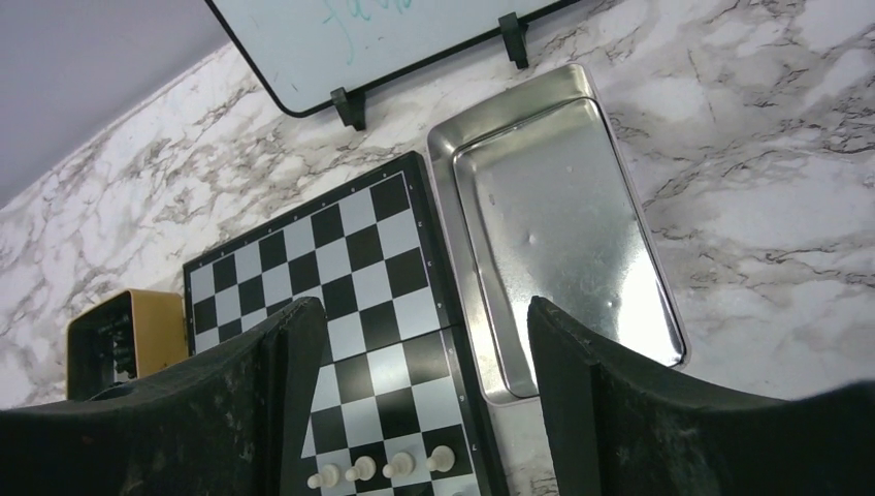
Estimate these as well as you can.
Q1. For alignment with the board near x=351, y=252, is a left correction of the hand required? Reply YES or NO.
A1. YES

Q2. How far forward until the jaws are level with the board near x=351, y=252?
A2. Roughly 15.0 centimeters ahead of the tips.

